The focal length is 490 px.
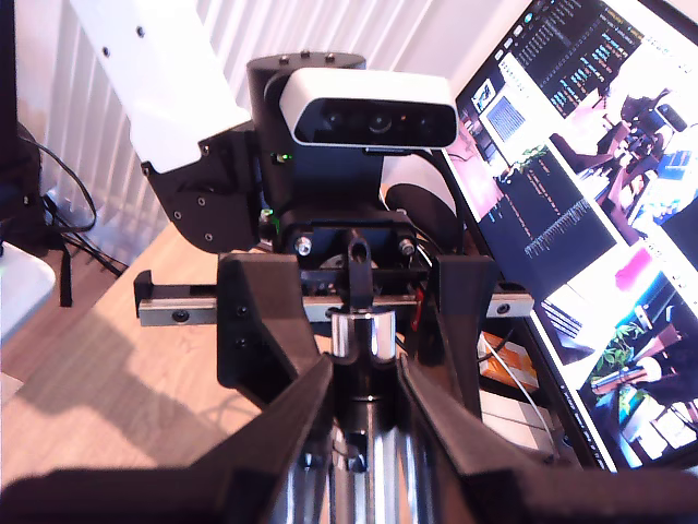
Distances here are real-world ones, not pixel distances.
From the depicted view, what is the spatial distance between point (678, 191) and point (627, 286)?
112 millimetres

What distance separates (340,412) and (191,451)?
424mm

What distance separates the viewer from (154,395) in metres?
0.503

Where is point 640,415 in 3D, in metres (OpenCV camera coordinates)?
(0.294, 0.158, 0.515)

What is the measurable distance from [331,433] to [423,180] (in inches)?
35.57

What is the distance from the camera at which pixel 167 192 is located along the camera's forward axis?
300 mm

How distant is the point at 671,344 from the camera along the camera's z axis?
50.4 cm

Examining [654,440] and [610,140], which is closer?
[654,440]

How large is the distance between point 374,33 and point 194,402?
736 millimetres

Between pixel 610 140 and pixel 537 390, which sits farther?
pixel 537 390

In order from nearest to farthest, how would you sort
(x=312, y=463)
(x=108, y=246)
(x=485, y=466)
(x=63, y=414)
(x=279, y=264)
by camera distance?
(x=485, y=466) < (x=312, y=463) < (x=279, y=264) < (x=63, y=414) < (x=108, y=246)

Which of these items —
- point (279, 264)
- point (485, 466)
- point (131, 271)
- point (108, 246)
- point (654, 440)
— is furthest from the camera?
point (108, 246)

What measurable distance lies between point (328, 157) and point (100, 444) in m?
0.372

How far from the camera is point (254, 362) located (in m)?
0.198

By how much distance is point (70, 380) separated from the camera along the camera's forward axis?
1.555 feet

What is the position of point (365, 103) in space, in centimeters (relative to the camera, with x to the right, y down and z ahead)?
(0.4, -6.4, 19.9)

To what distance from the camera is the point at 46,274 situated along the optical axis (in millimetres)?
538

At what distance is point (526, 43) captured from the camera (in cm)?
75.6

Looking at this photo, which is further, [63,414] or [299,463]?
[63,414]

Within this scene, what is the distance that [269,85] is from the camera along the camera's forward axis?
226mm

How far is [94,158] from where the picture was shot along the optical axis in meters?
1.249

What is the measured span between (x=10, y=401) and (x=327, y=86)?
426 mm

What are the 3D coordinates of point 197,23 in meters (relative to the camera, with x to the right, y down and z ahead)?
(-0.096, -0.146, 0.304)
